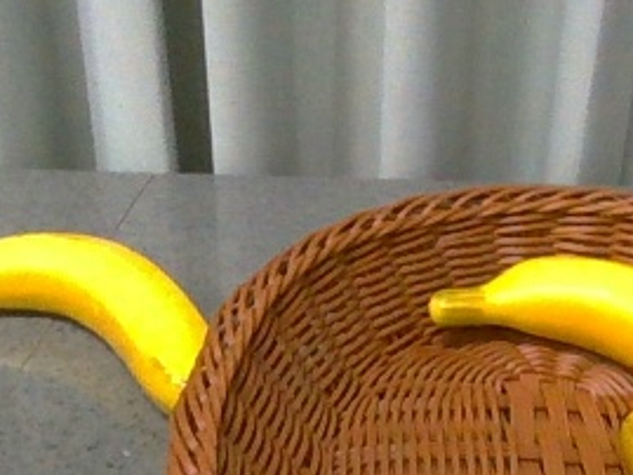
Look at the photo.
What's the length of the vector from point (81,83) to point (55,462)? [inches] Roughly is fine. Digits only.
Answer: 15
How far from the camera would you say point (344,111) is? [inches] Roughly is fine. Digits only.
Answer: 26
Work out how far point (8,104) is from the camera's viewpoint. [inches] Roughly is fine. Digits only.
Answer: 26
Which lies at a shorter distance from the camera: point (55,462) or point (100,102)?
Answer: point (55,462)
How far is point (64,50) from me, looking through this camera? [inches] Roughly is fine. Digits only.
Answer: 26
